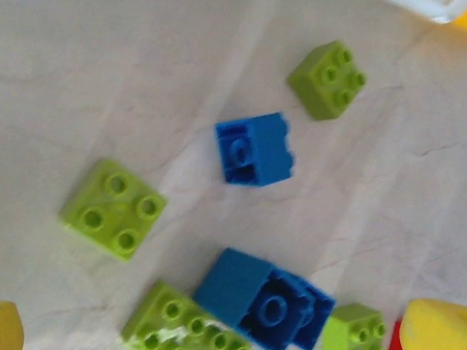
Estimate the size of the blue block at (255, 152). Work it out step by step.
Actual size ≈ 3.1 cm
Endpoints: (249, 118), (261, 186)
Size in the image = √((261 - 249)² + (186 - 118)²) = 69 px
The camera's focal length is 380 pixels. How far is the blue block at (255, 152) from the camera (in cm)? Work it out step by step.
Depth = focal length × actual size / size in the image = 380 × 3.1 / 69 = 17.1 cm
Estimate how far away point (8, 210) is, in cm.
15.1
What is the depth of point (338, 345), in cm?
22.4
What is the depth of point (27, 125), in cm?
15.4
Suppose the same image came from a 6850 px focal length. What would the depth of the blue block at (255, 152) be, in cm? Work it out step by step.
Depth = focal length × actual size / size in the image = 6850 × 3.1 / 69 = 307.8 cm
